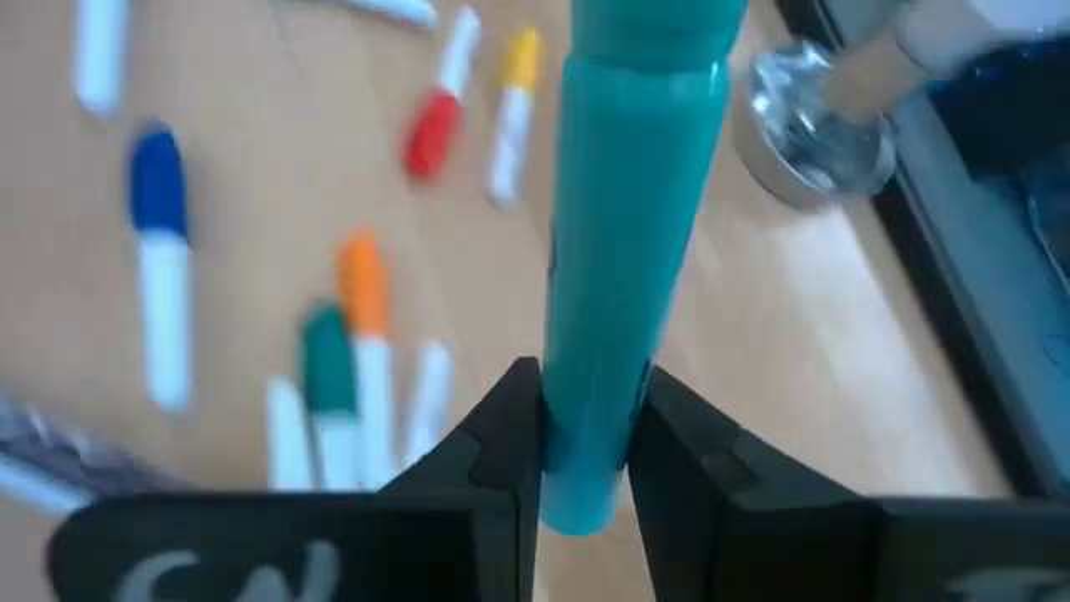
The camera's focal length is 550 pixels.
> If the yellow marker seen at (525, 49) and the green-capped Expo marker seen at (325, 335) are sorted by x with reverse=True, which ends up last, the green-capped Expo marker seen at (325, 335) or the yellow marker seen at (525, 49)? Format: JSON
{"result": "the green-capped Expo marker"}
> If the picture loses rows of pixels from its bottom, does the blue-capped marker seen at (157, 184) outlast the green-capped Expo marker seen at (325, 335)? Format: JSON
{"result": "yes"}
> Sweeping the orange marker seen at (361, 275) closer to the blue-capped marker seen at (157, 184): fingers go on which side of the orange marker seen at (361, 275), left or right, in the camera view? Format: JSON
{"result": "right"}
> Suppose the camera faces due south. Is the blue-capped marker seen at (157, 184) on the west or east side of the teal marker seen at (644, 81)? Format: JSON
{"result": "east"}
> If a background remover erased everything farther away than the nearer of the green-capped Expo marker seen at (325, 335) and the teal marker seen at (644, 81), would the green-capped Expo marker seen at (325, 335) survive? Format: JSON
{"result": "no"}
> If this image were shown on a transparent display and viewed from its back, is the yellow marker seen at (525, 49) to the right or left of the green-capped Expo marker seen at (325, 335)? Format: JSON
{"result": "left"}
